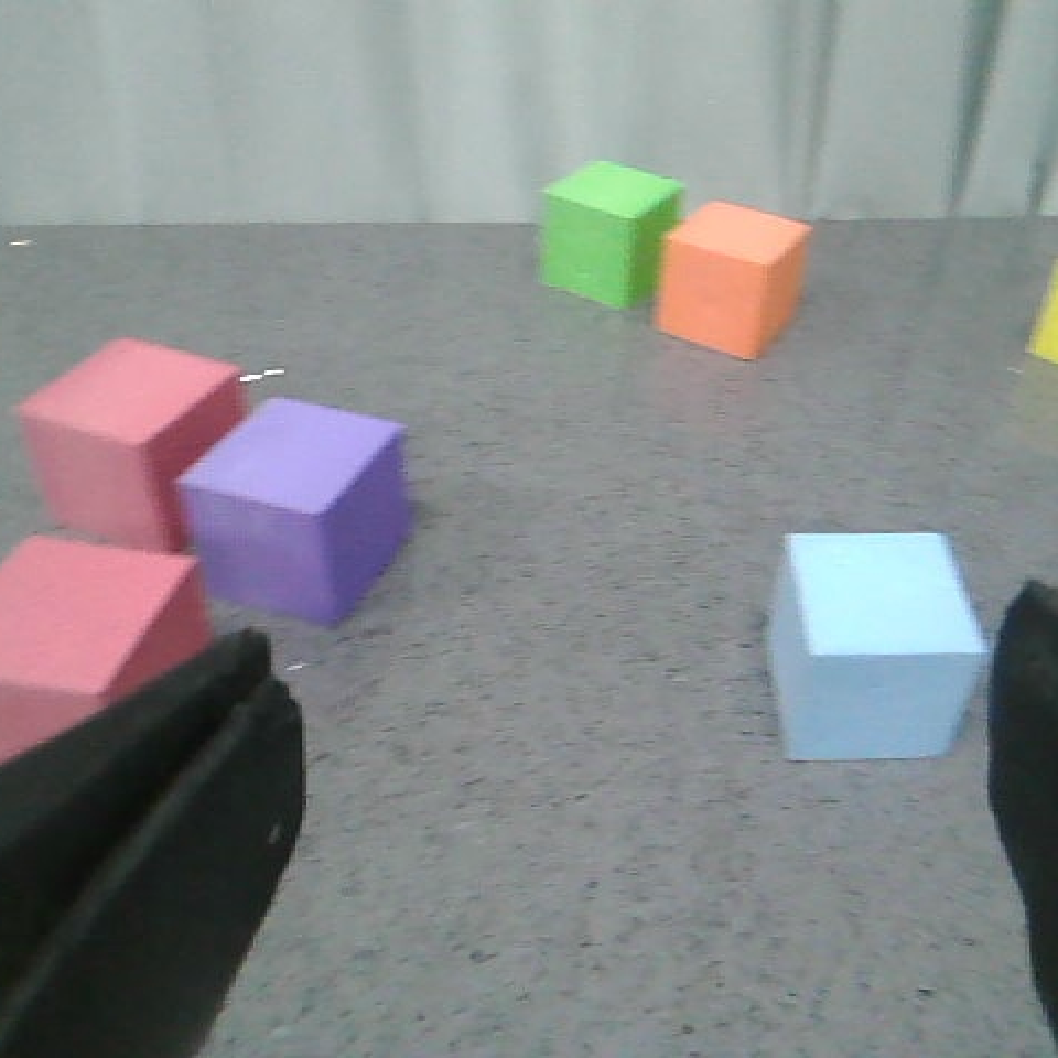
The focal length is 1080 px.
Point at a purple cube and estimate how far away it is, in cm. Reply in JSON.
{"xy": [298, 508], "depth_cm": 39.8}
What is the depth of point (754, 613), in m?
0.452
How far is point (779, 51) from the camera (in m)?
0.683
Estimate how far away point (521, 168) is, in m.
0.708
